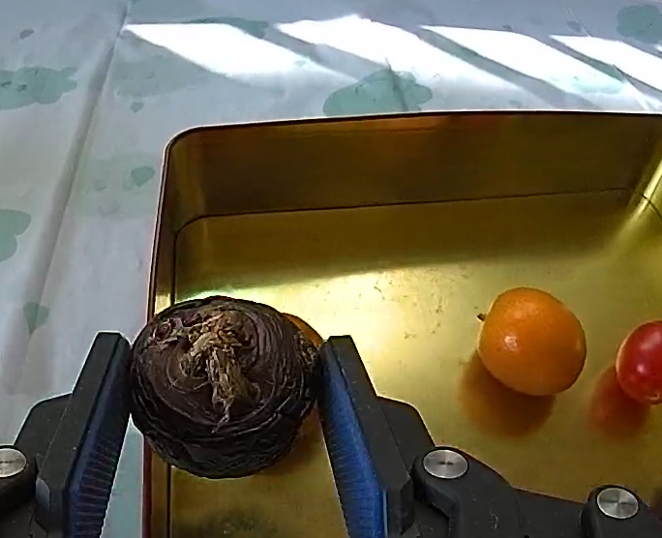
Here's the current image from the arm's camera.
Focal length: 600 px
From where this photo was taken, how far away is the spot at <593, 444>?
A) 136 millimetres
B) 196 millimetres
B
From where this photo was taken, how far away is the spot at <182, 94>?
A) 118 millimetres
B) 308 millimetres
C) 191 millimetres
B
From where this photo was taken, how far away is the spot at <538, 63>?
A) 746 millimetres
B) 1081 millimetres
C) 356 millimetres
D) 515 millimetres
C
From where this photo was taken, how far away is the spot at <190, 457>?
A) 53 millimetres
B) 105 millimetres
B
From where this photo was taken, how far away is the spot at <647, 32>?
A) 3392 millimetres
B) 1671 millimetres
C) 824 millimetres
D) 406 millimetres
D
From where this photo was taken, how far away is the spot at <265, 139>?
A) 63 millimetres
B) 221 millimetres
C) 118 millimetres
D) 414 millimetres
B
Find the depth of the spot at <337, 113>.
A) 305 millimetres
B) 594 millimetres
A
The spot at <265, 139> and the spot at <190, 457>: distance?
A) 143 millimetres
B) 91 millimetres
A
